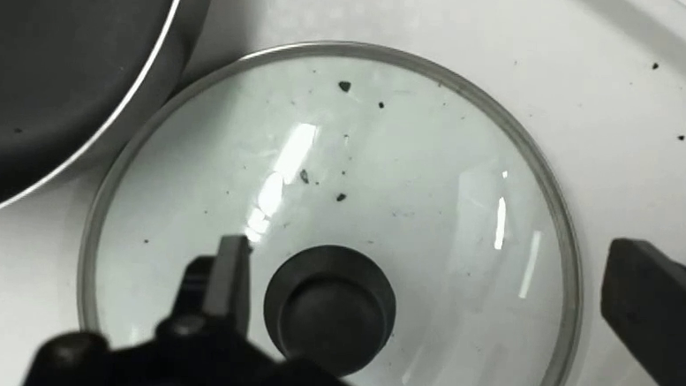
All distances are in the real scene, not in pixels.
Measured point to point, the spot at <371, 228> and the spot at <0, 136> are 18.7 cm apart.
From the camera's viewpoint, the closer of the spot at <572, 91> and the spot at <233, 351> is the spot at <233, 351>.
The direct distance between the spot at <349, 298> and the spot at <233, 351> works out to 14.9 cm.
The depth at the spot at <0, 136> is 30.7 cm.
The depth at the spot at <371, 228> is 32.1 cm.
